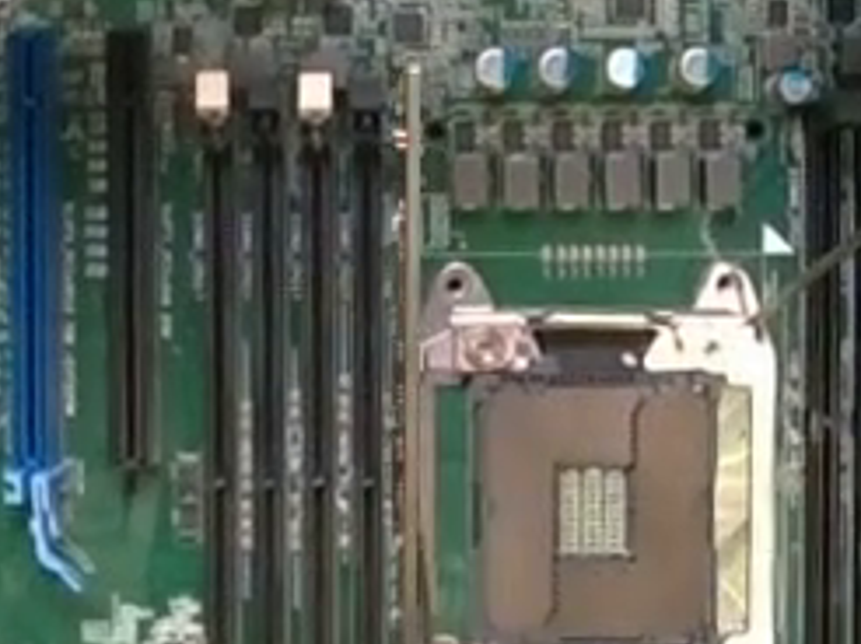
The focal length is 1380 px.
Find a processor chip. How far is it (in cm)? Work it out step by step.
Pixel: (600, 474)
Edge pixels: (481, 514), (715, 514)
Span in pixels = 715 - 481 = 234 px
Physical span: about 4.9 cm
Distance from the camera = focal length * physical span / span in pixels = 1380 * 4.9 / 234 = 28.9 cm
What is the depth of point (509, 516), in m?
0.289
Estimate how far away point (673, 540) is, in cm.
28.8
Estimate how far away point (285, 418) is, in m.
0.290
